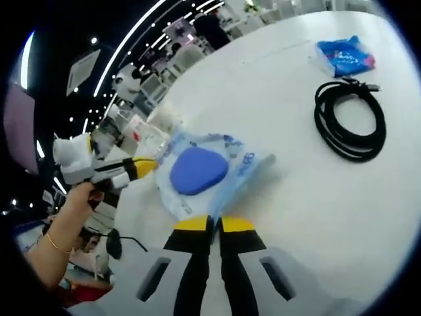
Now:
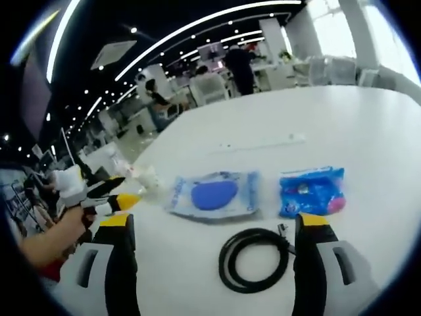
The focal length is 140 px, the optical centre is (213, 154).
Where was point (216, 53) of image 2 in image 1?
[183, 29]
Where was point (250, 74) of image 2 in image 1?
[224, 33]
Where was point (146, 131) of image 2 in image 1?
hidden
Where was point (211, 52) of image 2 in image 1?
[178, 30]
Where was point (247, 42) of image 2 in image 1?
[207, 12]
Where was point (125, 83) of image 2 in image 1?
[104, 95]
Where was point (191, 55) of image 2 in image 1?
[158, 43]
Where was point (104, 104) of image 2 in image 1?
[93, 124]
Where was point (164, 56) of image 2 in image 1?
[132, 55]
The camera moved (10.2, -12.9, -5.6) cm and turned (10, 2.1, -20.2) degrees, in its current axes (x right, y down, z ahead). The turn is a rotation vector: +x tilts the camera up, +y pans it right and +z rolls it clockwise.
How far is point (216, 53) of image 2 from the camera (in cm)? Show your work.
Match in image 1: (183, 29)
Lens distortion: too large to triangulate
Depth ≈ 255.9 cm
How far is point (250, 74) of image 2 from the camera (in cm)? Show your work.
Match in image 1: (224, 33)
Lens distortion: too large to triangulate
Depth ≈ 219.5 cm
